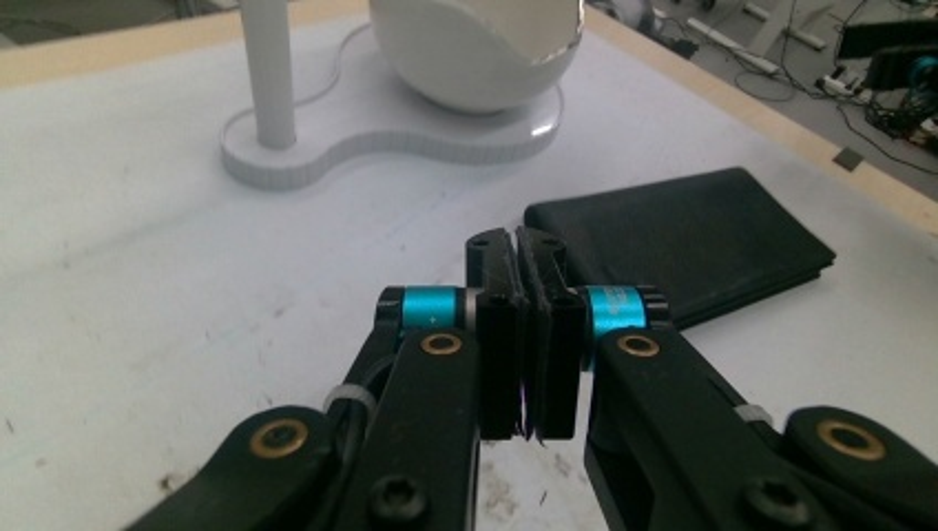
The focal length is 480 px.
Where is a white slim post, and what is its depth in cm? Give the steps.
Location: (277, 107)
Edges: (250, 76), (291, 73)
Apparent size = √((291 − 250)² + (76 − 73)²) = 41 px
Real size ≈ 1.9 cm
Distance = focal length × real size / apparent size = 480 × 1.9 / 41 = 22.2 cm
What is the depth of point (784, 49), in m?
2.441
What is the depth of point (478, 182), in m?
0.298
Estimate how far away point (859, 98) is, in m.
2.203
